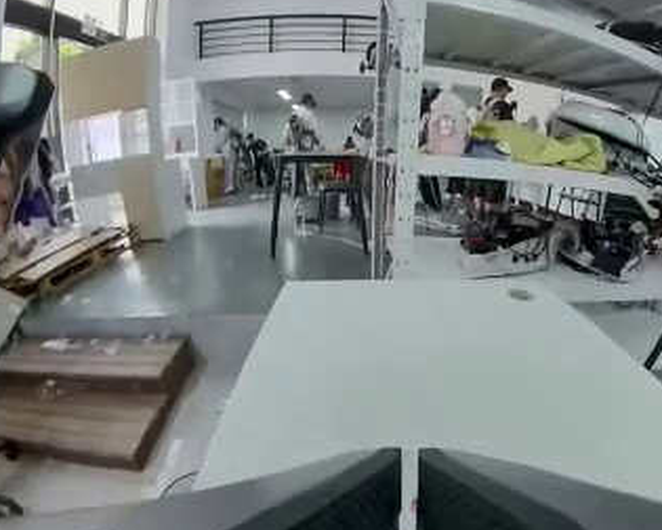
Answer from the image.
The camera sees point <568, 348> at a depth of 404mm.
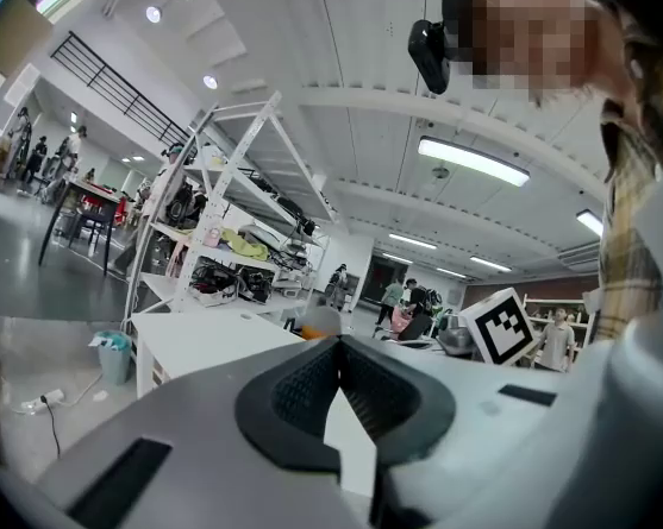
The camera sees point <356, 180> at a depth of 3102mm.
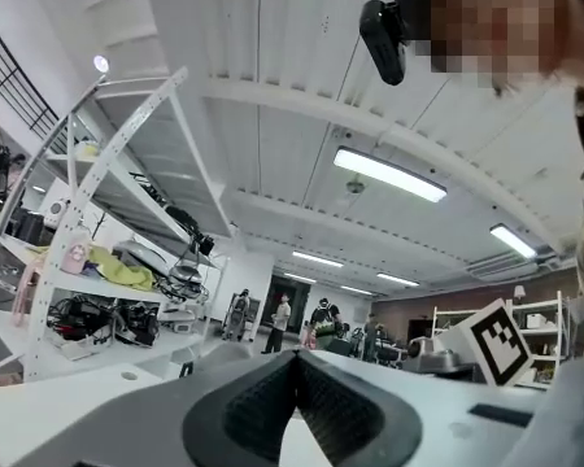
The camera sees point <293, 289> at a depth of 5064mm.
